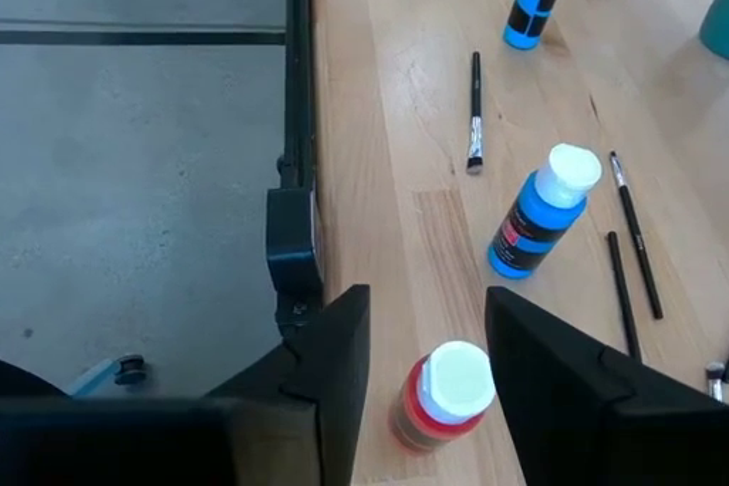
How far do I shift left or right to line up with the small red bottle near (442, 391) (cm)?
=> 0.8 to the right
If the end effector travels 7.3 cm straight along where it's pointed, does it stop short of the small red bottle near (442, 391)? Yes or no?
=> No
How much should the hand move up or down, in its own frame, to line up with the small red bottle near (442, 391) (cm)?
=> 5.5 down
